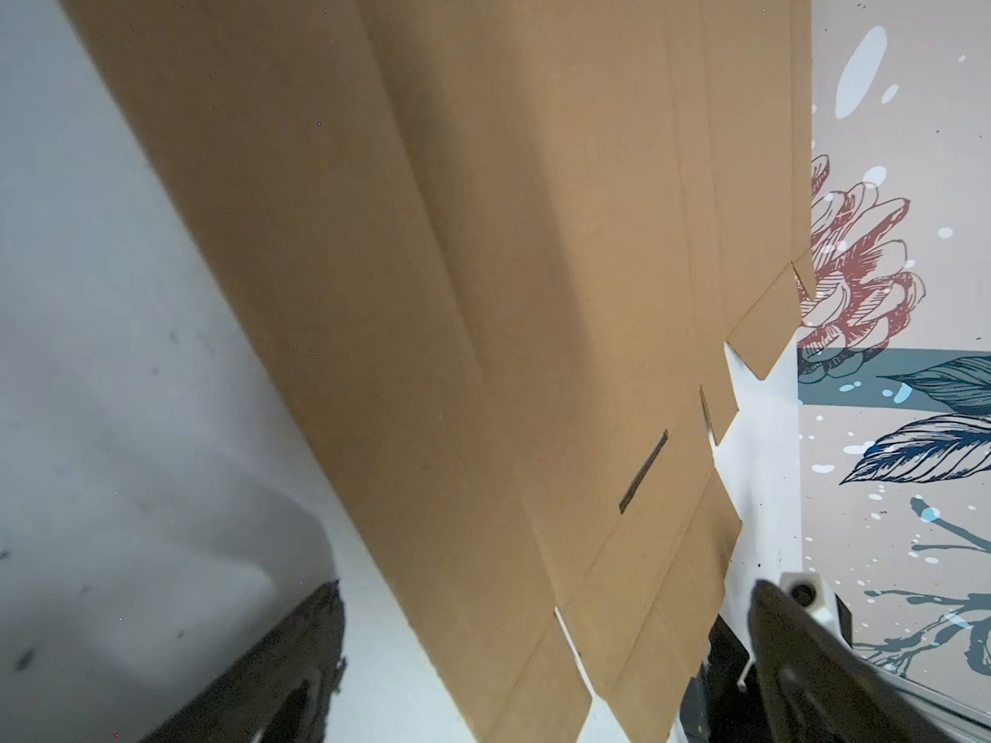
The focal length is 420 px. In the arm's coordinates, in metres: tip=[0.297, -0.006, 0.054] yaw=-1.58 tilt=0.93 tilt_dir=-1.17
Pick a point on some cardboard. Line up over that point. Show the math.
Cardboard: pixel (482, 194)
Where the gripper would land: (436, 538)
Error right in the image ≈ 0.018 m
Error up in the image ≈ 0.092 m
Image right, in the arm's axes = (cos(yaw), sin(yaw)) = (cos(-1.58), sin(-1.58)) = (-0.009, -1.000)
Image up, in the arm's axes = (-sin(yaw), cos(yaw)) = (1.000, -0.009)
Move = error right * image right + error up * image up = 0.018 * (-0.009, -1.000) + 0.092 * (1.000, -0.009) = (0.092, -0.019) m
New position = tip + move = (0.297, -0.006) + (0.092, -0.019) = (0.389, -0.025) m
Distance to move = sqrt(0.092^2 + (-0.019)^2) = 0.094 m
Lined up before the move (within 0.02 m)? 0.094 >= 0.02, so no
